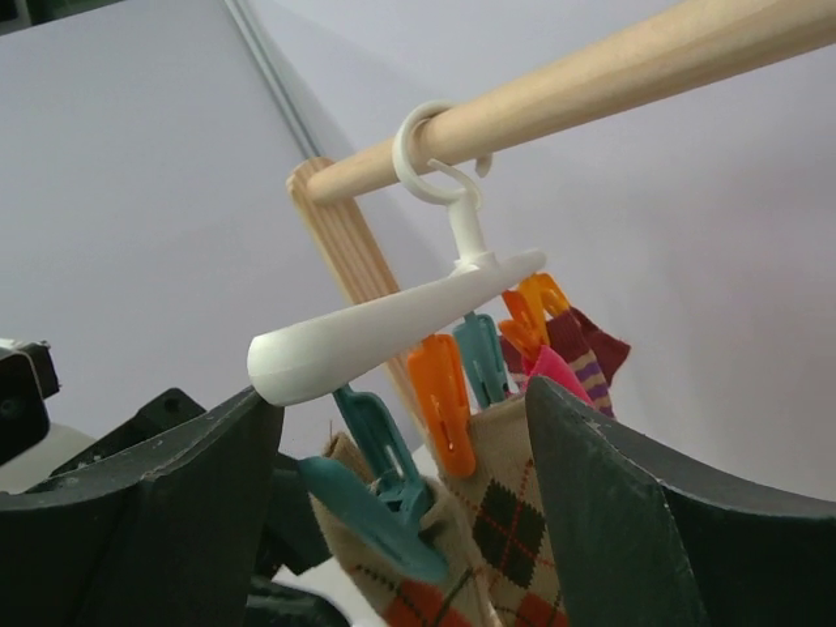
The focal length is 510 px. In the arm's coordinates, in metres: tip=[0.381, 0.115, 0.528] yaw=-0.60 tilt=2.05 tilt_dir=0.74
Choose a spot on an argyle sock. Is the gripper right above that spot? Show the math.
Argyle sock: pixel (405, 601)
Going straight down, the gripper lands at: (405, 387)
Gap right in the image ≈ -0.029 m
Gap up in the image ≈ -0.011 m
Image right, in the arm's axes = (cos(yaw), sin(yaw)) = (cos(-0.60), sin(-0.60)) = (0.825, -0.565)
Image up, in the arm's axes = (-sin(yaw), cos(yaw)) = (0.565, 0.825)
Move = gap right * image right + gap up * image up = -0.029 * (0.825, -0.565) + (-0.011) * (0.565, 0.825) = (-0.030, 0.007) m
New position = tip + move = (0.381, 0.115) + (-0.030, 0.007) = (0.351, 0.122) m
Length of the move = sqrt((-0.030)^2 + 0.007^2) = 0.031 m
Lined up (within 0.02 m)? 0.031 >= 0.02, so no
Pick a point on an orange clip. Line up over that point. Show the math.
Orange clip: pixel (434, 365)
Going straight down, the gripper lands at: (405, 387)
Gap right in the image ≈ 0.004 m
Gap up in the image ≈ 0.042 m
Image right, in the arm's axes = (cos(yaw), sin(yaw)) = (cos(-0.60), sin(-0.60)) = (0.825, -0.565)
Image up, in the arm's axes = (-sin(yaw), cos(yaw)) = (0.565, 0.825)
Move = gap right * image right + gap up * image up = 0.004 * (0.825, -0.565) + 0.042 * (0.565, 0.825) = (0.027, 0.032) m
New position = tip + move = (0.381, 0.115) + (0.027, 0.032) = (0.408, 0.147) m
Length of the move = sqrt(0.027^2 + 0.032^2) = 0.042 m
Already lined up (within 0.02 m)? 0.042 >= 0.02, so no
